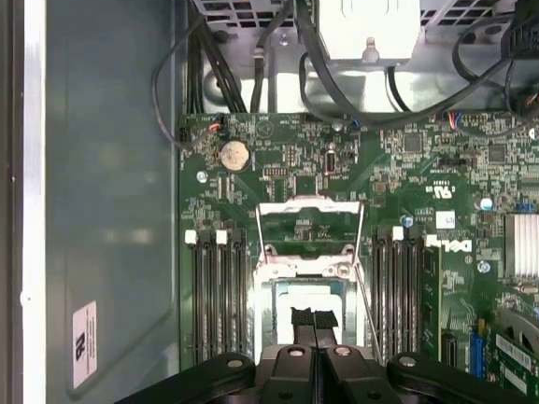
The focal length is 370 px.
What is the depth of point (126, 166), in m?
0.190
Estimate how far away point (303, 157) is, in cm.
25.9
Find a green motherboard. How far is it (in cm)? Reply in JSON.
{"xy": [437, 198], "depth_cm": 25.7}
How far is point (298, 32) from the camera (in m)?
0.261
